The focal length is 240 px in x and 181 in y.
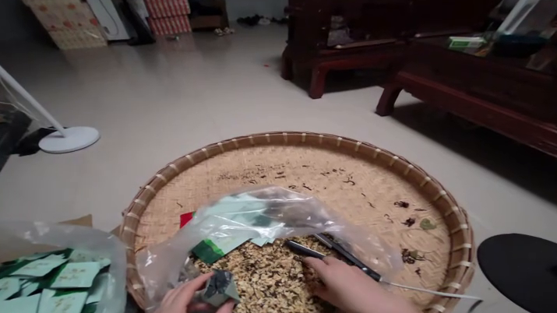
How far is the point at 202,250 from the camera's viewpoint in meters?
0.39

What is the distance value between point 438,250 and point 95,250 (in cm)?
65.7

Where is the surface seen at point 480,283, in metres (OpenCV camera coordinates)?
(0.710, 0.587, 0.795)

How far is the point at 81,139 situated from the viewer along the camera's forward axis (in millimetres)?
1558

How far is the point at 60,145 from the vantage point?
59.04 inches

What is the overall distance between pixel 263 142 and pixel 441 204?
490 mm

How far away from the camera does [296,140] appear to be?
75.2cm

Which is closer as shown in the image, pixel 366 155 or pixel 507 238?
pixel 366 155

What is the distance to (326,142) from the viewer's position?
72.5cm

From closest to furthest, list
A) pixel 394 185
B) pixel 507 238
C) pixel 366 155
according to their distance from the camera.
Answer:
pixel 394 185 → pixel 366 155 → pixel 507 238

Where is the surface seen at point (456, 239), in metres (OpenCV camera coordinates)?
(0.329, 0.203, 0.437)

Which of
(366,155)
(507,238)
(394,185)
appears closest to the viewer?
(394,185)

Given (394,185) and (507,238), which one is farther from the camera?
(507,238)

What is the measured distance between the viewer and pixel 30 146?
1.54m

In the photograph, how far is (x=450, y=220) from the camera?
18.75 inches

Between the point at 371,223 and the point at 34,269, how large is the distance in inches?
27.01

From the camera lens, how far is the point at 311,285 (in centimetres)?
36.5

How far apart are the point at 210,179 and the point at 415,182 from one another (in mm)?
514

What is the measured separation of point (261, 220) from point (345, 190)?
0.849ft

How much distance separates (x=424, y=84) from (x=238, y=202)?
1569 mm

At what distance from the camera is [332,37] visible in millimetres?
1928

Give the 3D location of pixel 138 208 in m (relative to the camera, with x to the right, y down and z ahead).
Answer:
(-0.320, 0.156, 0.517)
